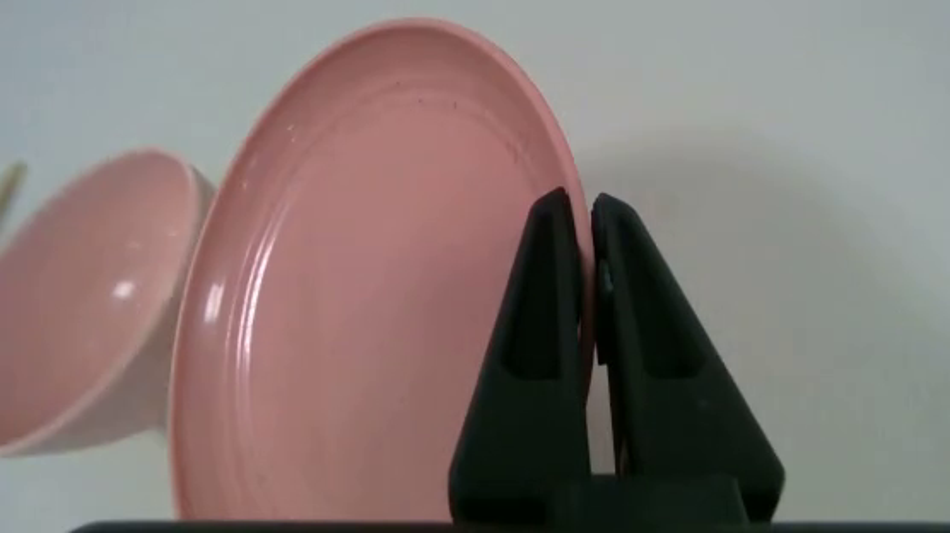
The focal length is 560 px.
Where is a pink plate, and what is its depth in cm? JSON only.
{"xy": [96, 257], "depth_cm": 29.6}
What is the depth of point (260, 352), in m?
0.18
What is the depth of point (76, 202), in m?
0.28
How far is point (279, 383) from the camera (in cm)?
17.0
